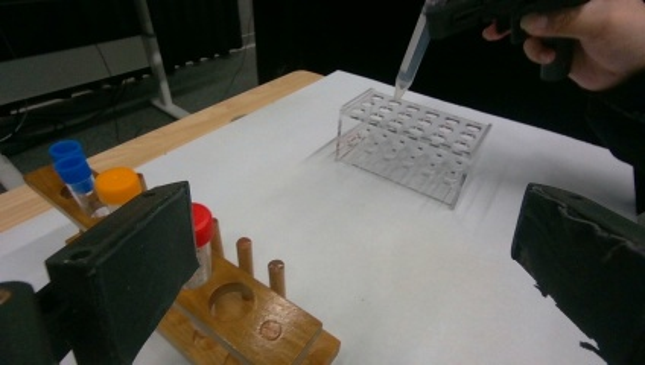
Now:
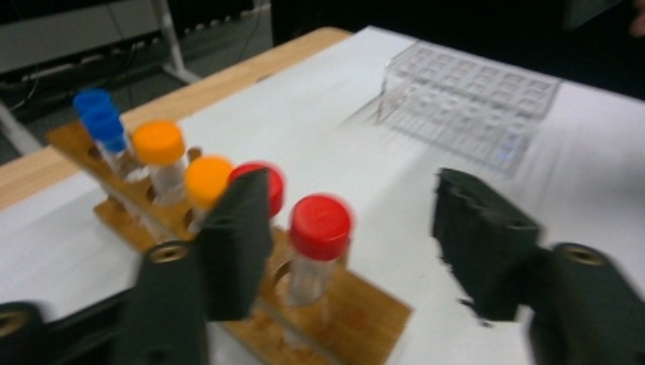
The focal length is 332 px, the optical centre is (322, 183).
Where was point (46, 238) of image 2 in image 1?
[18, 269]
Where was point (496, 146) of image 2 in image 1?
[440, 181]
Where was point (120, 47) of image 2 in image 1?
[110, 83]
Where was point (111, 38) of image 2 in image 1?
[100, 76]
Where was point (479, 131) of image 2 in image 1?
[425, 168]
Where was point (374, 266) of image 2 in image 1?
[320, 291]
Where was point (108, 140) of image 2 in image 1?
[77, 183]
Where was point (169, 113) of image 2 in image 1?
[146, 151]
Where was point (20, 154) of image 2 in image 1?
[5, 188]
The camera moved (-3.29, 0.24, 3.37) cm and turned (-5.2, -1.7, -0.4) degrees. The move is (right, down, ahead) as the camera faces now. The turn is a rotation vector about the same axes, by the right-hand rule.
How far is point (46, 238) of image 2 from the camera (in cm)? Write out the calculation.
Same point in image 1: (18, 269)
Lens distortion: small
Corrected for the turn = (18, 269) rotated by (5.2, 1.7, 0.4) degrees = (40, 234)
Disparity in x = 40 − 46 = -6 px, too small to triangulate
Depth by eye ≈ 25.5 cm
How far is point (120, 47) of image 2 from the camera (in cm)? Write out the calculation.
Same point in image 1: (110, 83)
Lens distortion: small
Corrected for the turn = (110, 83) rotated by (5.2, 1.7, 0.4) degrees = (118, 50)
Disparity in y = 50 − 47 = 3 px, too small to triangulate
Depth by eye ≈ 190.1 cm
